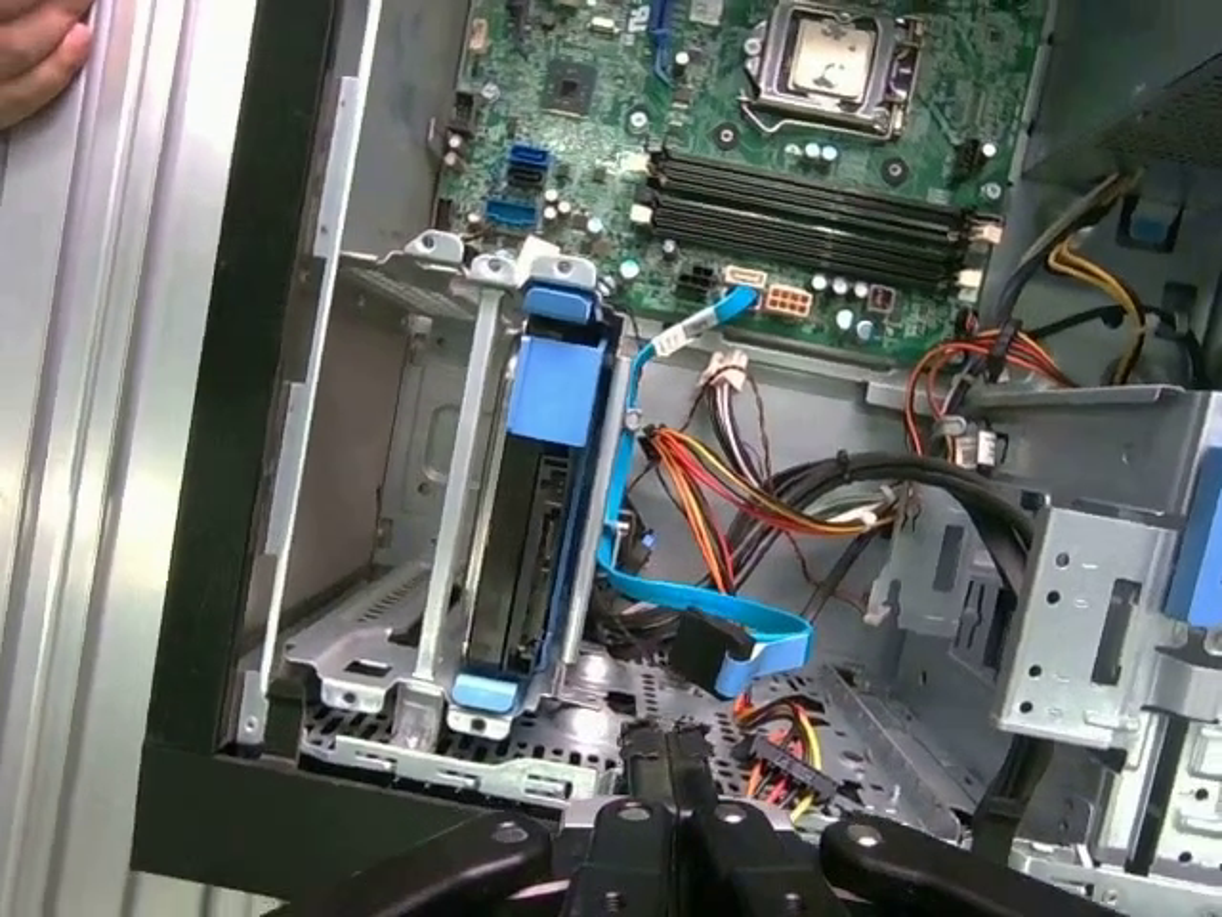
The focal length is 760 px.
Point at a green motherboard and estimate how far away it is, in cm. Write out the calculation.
Pixel: (812, 153)
Edge pixels: (442, 182), (1005, 182)
Size in pixels = 1005 − 442 = 563 px
Physical size ≈ 24.8 cm
Depth = focal length × physical size ÷ size in pixels = 760 × 24.8 ÷ 563 = 33.5 cm
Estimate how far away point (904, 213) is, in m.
0.326
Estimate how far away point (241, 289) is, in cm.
18.2
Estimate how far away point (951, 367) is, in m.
0.336
